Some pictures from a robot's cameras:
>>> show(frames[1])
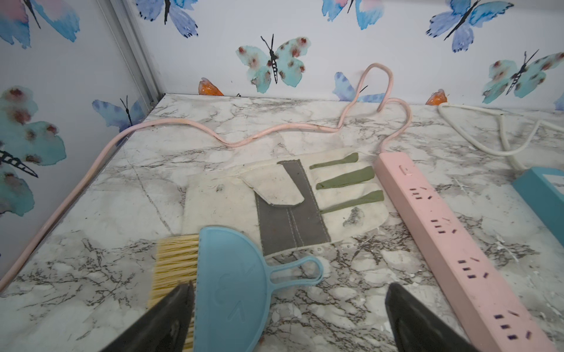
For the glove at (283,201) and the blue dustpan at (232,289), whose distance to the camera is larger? glove
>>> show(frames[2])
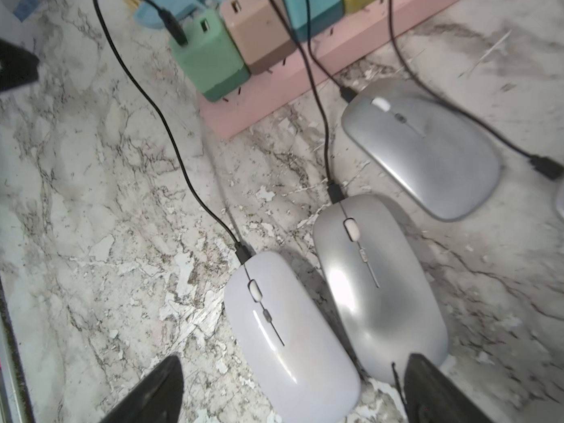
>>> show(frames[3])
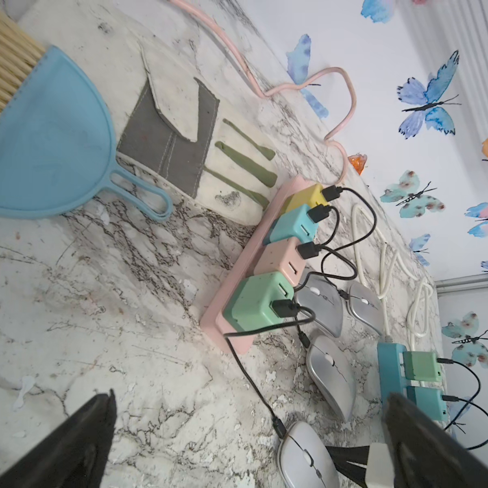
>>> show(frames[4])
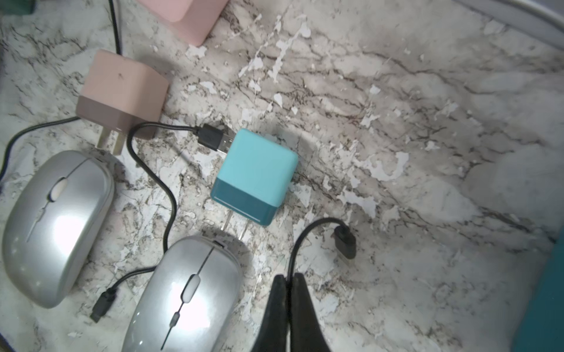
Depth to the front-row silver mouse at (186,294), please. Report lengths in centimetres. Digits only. 12.1
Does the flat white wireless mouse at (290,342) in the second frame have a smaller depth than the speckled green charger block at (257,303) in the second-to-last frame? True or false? true
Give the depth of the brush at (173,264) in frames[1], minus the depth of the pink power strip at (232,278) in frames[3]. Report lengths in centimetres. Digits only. -7.2
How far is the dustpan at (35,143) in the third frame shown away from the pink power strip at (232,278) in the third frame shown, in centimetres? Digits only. 17.2
